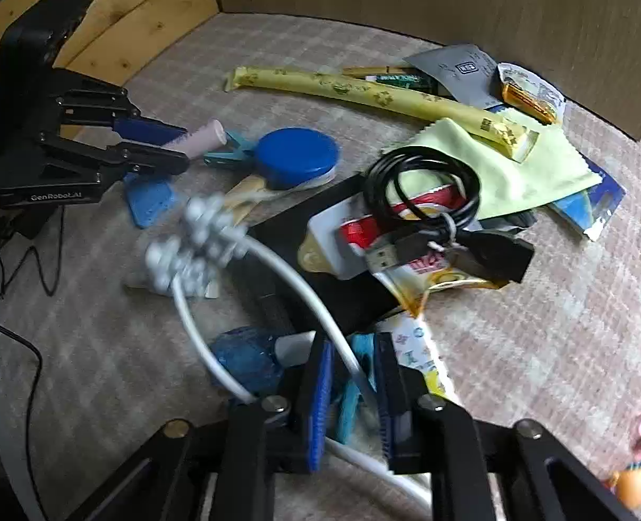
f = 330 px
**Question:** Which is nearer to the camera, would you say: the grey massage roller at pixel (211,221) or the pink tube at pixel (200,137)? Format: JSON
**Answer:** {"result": "grey massage roller"}

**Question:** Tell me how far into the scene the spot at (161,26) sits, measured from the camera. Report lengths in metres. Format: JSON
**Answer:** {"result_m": 0.340}

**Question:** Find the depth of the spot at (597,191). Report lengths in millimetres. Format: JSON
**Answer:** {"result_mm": 135}

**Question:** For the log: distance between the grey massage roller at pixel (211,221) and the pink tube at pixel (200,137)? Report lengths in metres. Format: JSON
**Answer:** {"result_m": 0.082}

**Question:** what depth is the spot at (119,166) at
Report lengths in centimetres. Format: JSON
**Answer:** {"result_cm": 16.5}

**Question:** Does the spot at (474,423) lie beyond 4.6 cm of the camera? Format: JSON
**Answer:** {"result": true}

